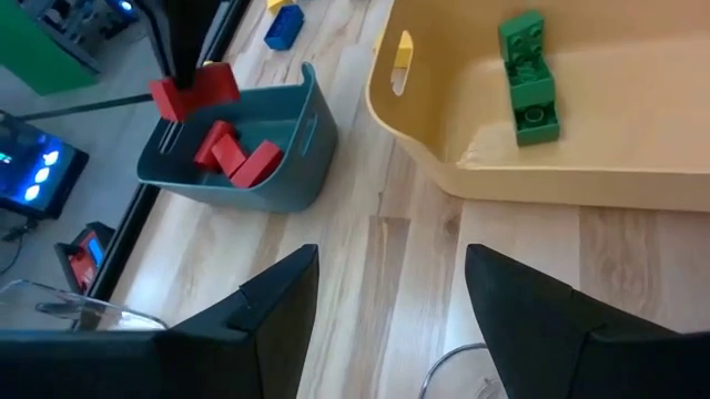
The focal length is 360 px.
The fingertips would draw level with the small green block @ column 536, row 118 after a forward move of 203 millimeters.
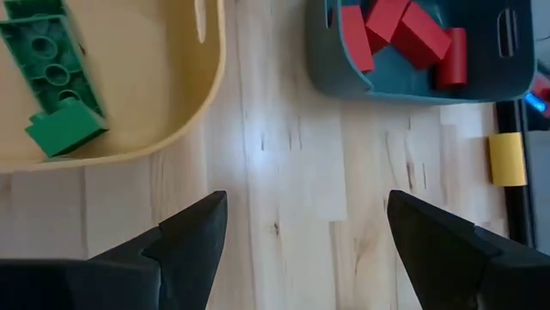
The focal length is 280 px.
The fingertips would draw level with the round yellow block @ column 504, row 142 after a forward move of 213 millimeters.
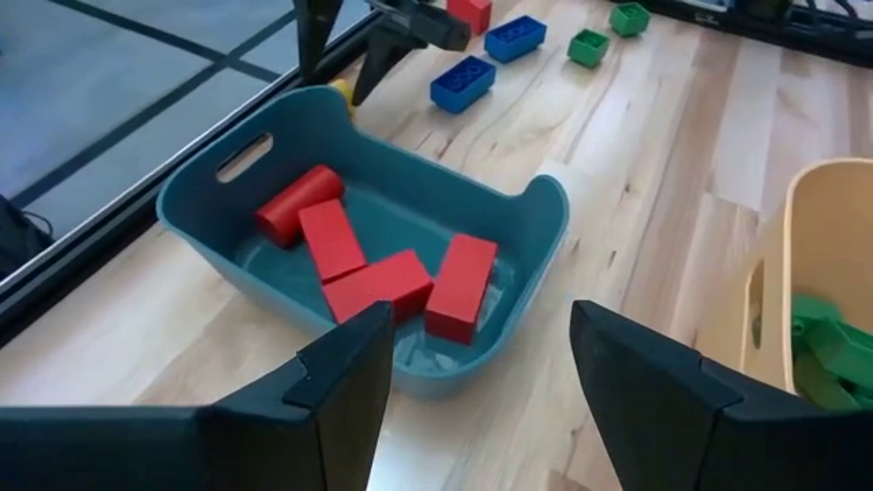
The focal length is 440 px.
The fingertips would draw level with the teal tray @ column 413, row 203 after a forward move of 222 millimeters.
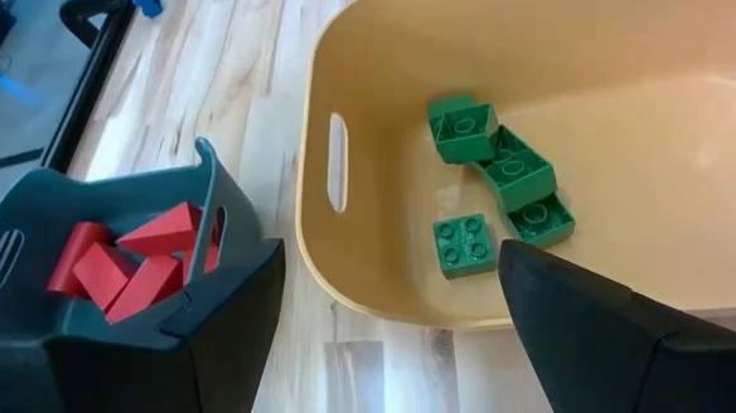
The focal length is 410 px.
The fingertips would draw level with the green block @ column 464, row 247 after a forward move of 126 millimeters.
